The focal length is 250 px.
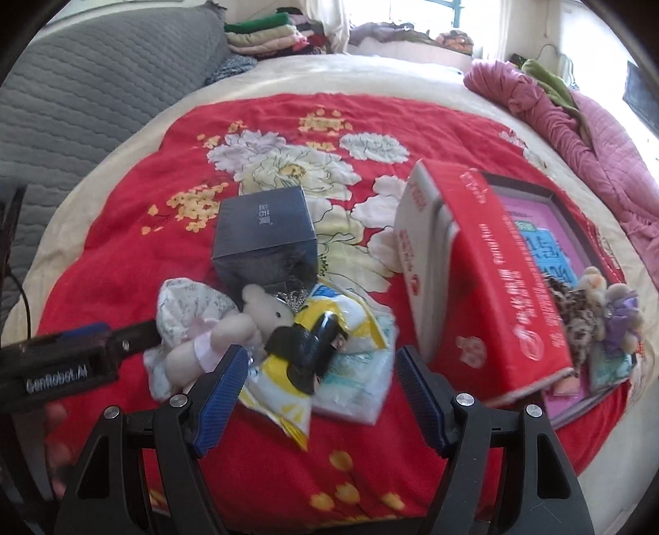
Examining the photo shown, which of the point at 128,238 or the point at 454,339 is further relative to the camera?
the point at 128,238

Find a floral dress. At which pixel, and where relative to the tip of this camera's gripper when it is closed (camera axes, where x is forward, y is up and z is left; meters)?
(191, 306), offset (0.021, 0.020, 0.089)

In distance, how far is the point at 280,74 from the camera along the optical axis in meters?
0.77

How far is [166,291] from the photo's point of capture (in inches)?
5.80

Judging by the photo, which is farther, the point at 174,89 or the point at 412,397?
the point at 174,89

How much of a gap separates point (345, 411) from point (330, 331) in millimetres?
53

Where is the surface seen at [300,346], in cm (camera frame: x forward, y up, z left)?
(13.8, -3.6, 1.3)

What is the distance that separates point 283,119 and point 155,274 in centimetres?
37.8

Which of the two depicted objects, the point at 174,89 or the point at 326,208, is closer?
the point at 326,208

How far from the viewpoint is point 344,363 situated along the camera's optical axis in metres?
0.16

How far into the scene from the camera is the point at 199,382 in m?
0.08

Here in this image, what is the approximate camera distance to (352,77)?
2.289 ft

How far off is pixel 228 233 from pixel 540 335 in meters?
0.21

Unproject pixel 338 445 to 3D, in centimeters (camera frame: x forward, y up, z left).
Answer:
(14.2, -10.7, -0.9)

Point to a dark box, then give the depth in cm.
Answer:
(263, 230), 17.4 cm

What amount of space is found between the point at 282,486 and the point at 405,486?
0.08 meters

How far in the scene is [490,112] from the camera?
0.58 metres

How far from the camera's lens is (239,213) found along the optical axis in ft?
0.62

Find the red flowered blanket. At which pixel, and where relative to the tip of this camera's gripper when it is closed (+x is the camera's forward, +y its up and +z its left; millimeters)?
(136, 255), offset (104, 66, 217)

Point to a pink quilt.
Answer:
(597, 136)

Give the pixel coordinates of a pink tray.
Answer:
(572,411)

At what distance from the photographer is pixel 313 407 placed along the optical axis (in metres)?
0.15

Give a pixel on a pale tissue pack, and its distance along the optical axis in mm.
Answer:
(358, 375), 154 mm
